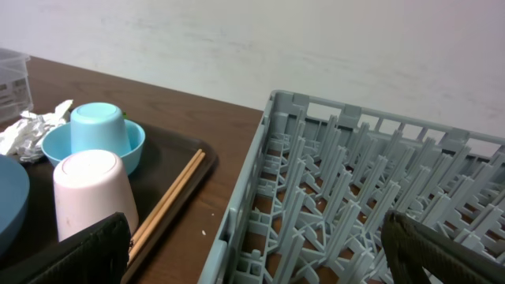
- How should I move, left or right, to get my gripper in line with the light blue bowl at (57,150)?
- left
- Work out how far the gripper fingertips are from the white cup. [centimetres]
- 18.1 cm
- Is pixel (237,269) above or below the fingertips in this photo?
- below
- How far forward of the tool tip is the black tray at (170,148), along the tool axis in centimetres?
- 30.3 cm
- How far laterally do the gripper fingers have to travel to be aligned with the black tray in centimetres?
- left: 13.2 cm
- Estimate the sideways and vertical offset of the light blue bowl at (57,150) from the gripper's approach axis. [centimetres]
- left: 24.4 cm, then down: 7.2 cm
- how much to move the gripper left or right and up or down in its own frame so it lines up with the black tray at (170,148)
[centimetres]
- left: 13.2 cm, then down: 11.4 cm
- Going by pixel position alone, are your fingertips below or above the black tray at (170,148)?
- below
